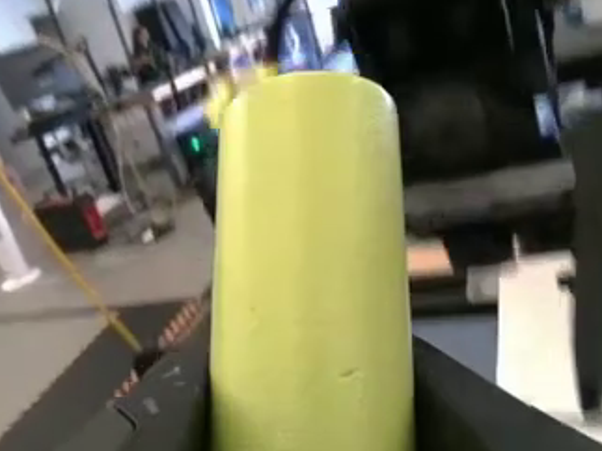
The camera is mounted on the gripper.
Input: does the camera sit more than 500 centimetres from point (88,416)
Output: no
